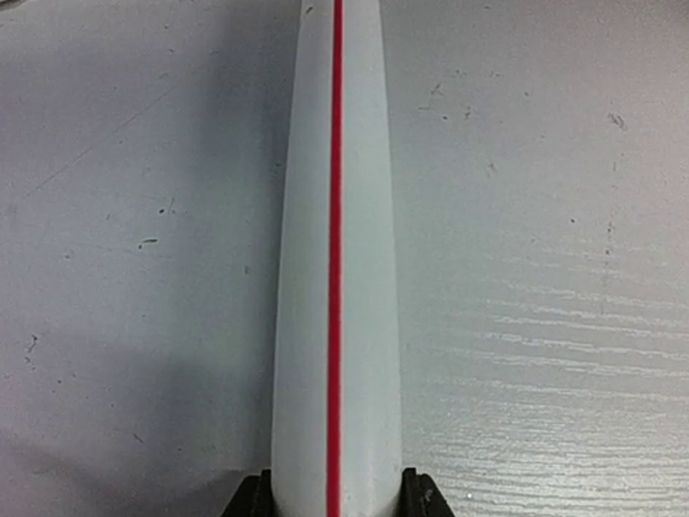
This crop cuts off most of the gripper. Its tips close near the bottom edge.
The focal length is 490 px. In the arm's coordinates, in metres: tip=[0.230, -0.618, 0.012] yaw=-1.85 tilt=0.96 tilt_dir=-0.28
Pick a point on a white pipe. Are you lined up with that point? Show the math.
White pipe: at (370, 356)
Where the gripper would land if it went straight down: (344, 492)
Gap right in the picture ≈ 0.004 m
Gap up in the picture ≈ 0.025 m
Picture right, in the arm's axes = (cos(yaw), sin(yaw)) = (cos(-1.85), sin(-1.85)) = (-0.276, -0.961)
Picture up, in the arm's axes = (-sin(yaw), cos(yaw)) = (0.961, -0.276)
Move = gap right × picture right + gap up × picture up = 0.004 × (-0.276, -0.961) + 0.025 × (0.961, -0.276) = (0.023, -0.011) m
New position = tip + move = (0.230, -0.618) + (0.023, -0.011) = (0.253, -0.629) m
Distance to move = √(0.023² + (-0.011)²) = 0.025 m
Lined up (within 0.02 m)? 0.025 ≥ 0.02, so no
